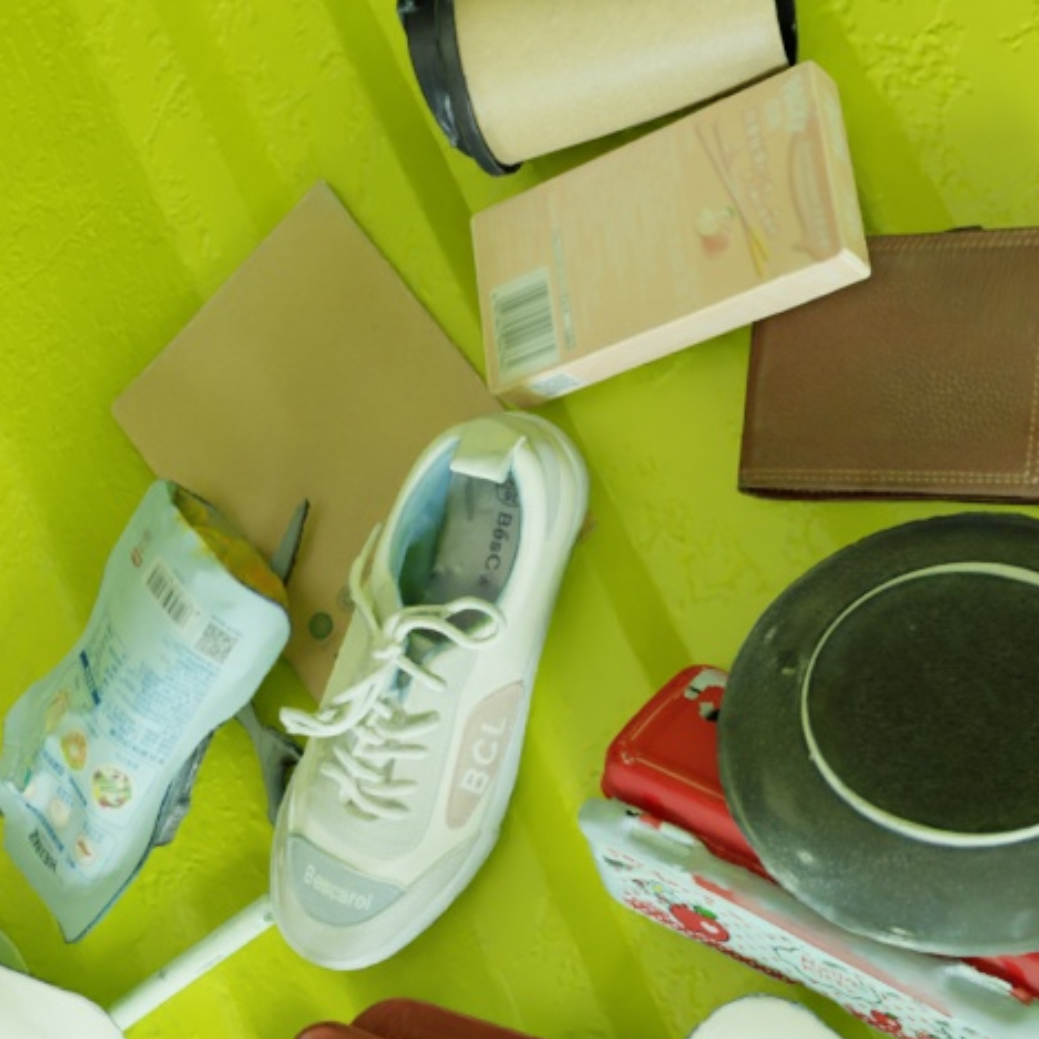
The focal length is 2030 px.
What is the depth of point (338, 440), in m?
0.879
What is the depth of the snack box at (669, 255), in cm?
79.1
